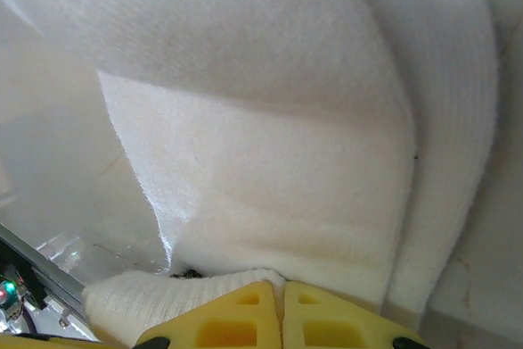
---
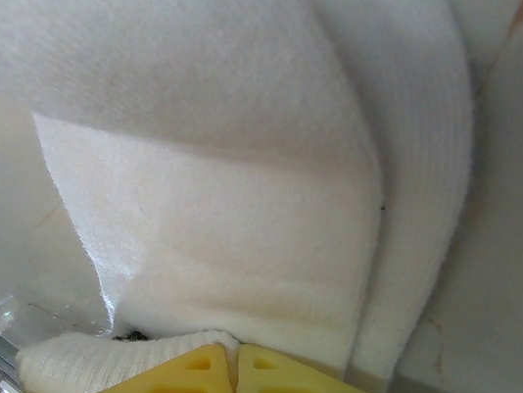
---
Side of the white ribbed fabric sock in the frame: left.
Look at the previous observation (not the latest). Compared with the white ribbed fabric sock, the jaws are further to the right in the image.
